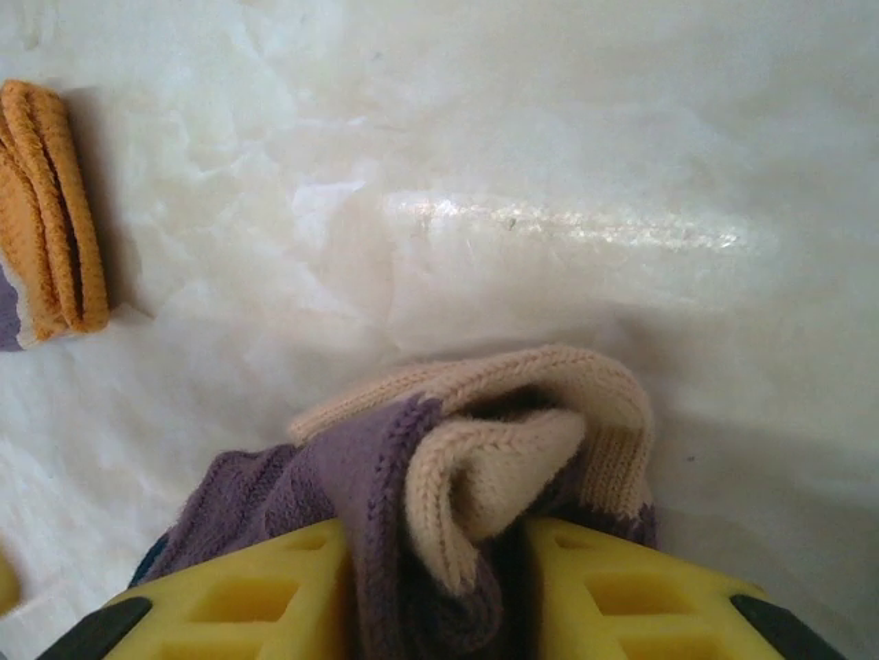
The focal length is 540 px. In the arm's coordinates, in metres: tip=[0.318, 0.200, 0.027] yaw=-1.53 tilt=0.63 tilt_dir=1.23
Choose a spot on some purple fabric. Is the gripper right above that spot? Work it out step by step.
Purple fabric: at (10, 326)
Where the gripper would land: (497, 492)
Offset right in the image ≈ -0.193 m
Offset up in the image ≈ 0.015 m
Image right, in the arm's axes = (cos(yaw), sin(yaw)) = (cos(-1.53), sin(-1.53)) = (0.041, -0.999)
Image up, in the arm's axes = (-sin(yaw), cos(yaw)) = (0.999, 0.041)
Move = offset right × image right + offset up × image up = -0.193 × (0.041, -0.999) + 0.015 × (0.999, 0.041) = (0.007, 0.193) m
Goal = tip + move = (0.318, 0.200) + (0.007, 0.193) = (0.325, 0.393) m
Distance to move = √(0.007² + 0.193²) = 0.193 m
Lined up (within 0.02 m)? 0.193 ≥ 0.02, so no
